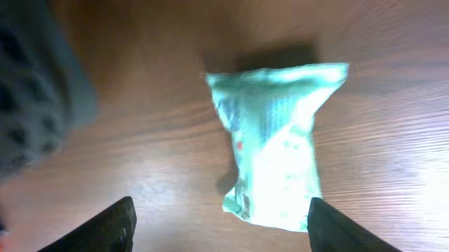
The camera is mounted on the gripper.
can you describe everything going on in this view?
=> a pale green, packet-like item with a whitish lower part lies on a brown wooden surface. a blurry dark object sits at the left edge, and two dark gripper tips poke in from the bottom. the whole picture is soft and a bit out of focus, with some glare on the wood.
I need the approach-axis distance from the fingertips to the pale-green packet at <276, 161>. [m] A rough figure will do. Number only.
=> 0.05
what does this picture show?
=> a blurry close-up of a pale green packet-like thing lying on brown wood, with two dark gripper tips just below it.
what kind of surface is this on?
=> a brown wooden surface
